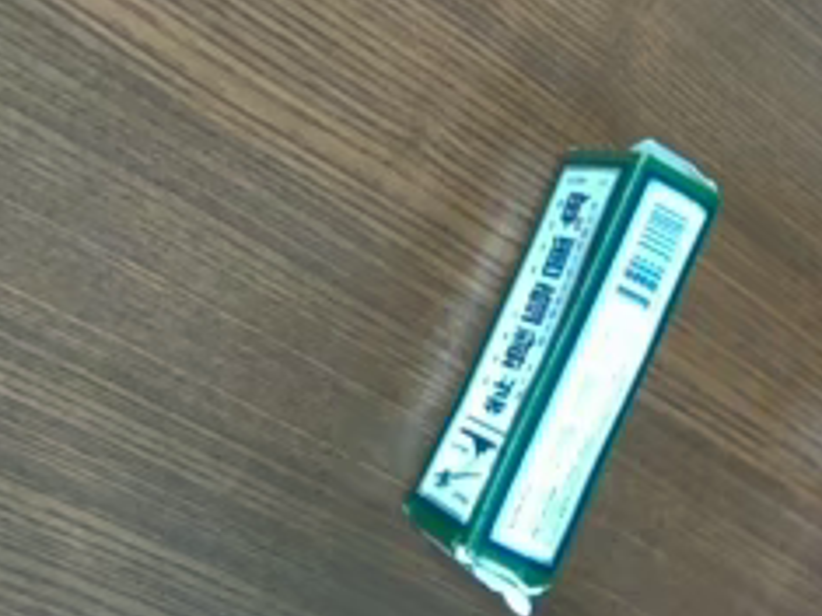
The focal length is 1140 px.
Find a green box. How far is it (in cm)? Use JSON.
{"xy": [508, 481], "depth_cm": 23.6}
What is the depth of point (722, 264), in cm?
29.7
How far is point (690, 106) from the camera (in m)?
0.29
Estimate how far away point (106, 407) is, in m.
0.24
